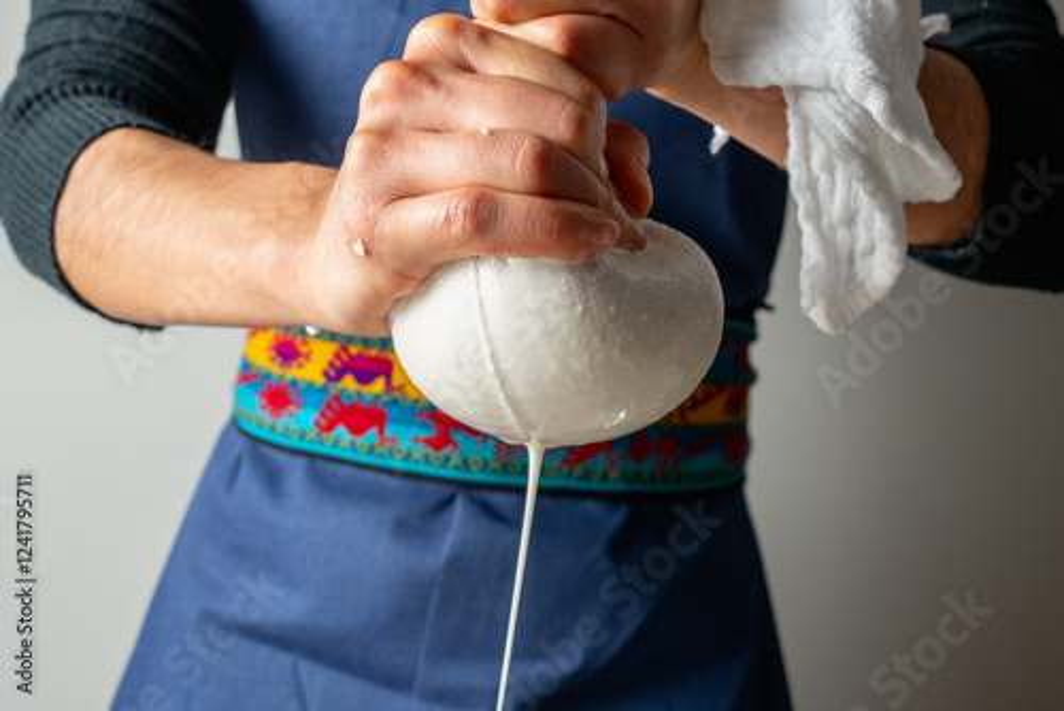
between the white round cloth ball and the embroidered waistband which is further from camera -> The embroidered waistband
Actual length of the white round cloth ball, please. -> Approximately 5.2 in
